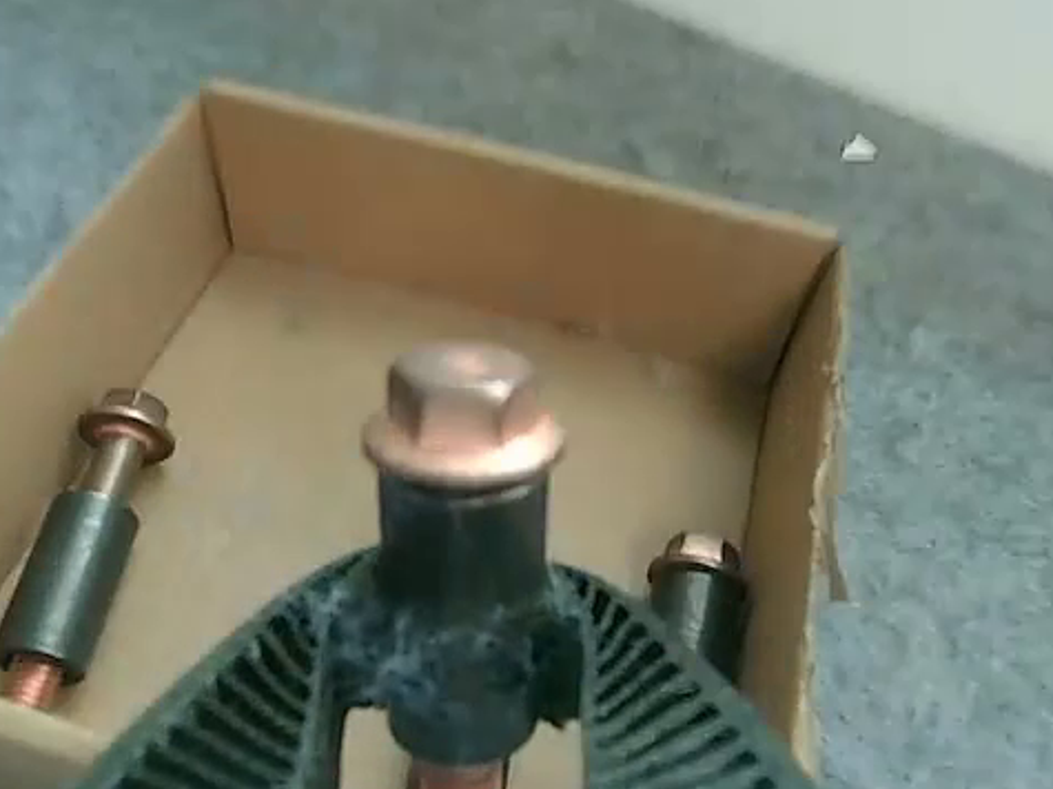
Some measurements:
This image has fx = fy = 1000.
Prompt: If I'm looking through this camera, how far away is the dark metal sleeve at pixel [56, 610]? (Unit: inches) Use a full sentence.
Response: From where the picture was taken, the dark metal sleeve at pixel [56, 610] is about 7.5 in away.

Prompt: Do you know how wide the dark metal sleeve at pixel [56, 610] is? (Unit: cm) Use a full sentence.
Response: The width of the dark metal sleeve at pixel [56, 610] is 1.8 cm.

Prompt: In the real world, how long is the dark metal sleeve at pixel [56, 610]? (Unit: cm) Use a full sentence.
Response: At full length, the dark metal sleeve at pixel [56, 610] measures close to 3.3 cm.

